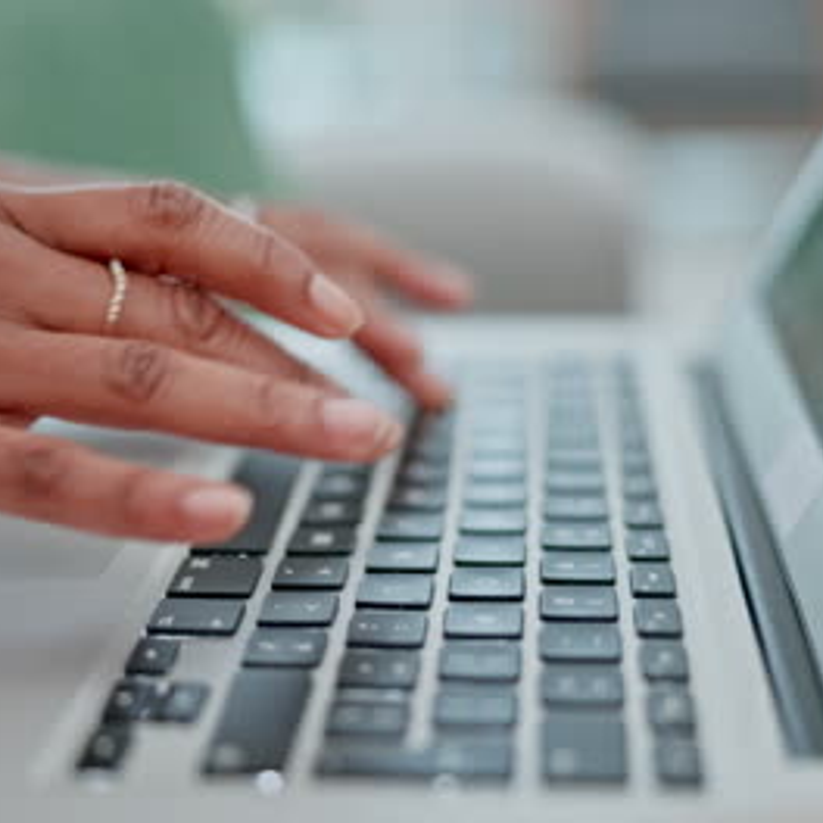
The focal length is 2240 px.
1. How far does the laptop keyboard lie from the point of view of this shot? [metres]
0.492 meters.
